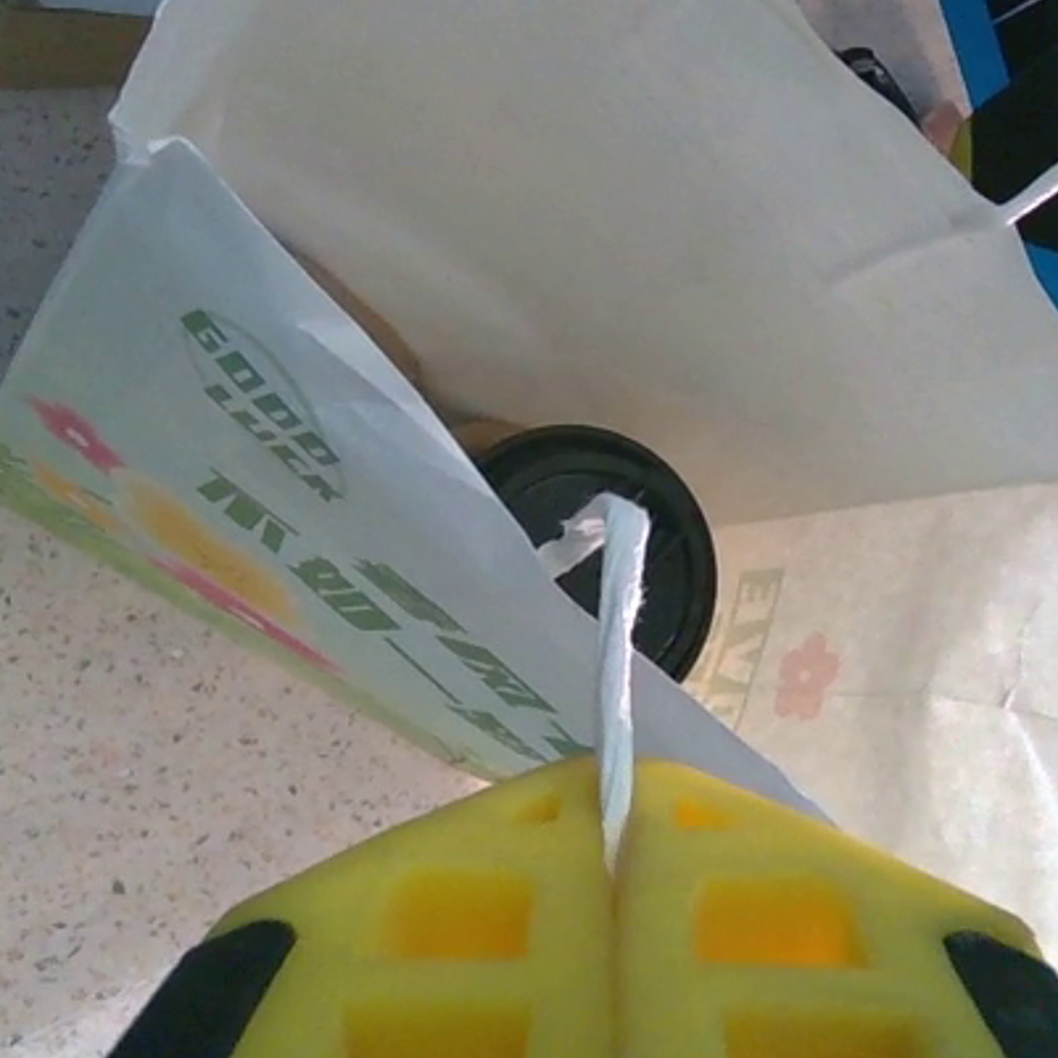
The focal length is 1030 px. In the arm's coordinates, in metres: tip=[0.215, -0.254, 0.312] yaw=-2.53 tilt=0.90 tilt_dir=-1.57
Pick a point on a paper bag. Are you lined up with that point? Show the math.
Paper bag: at (629, 204)
Spot straight below the gripper: (85, 705)
Offset right in the image ~ 0.086 m
Offset up in the image ~ 0.129 m
Image right, in the arm's axes = (cos(yaw), sin(yaw)) = (cos(-2.53), sin(-2.53)) = (-0.819, -0.574)
Image up, in the arm's axes = (-sin(yaw), cos(yaw)) = (0.574, -0.819)
Move = offset right * image right + offset up * image up = 0.086 * (-0.819, -0.574) + 0.129 * (0.574, -0.819) = (0.004, -0.155) m
Target = tip + move = (0.215, -0.254) + (0.004, -0.155) = (0.219, -0.409) m
Distance to move = sqrt(0.004**2 + (-0.155)**2) = 0.155 m
Lined up (within 0.02 m)? 0.155 >= 0.02, so no
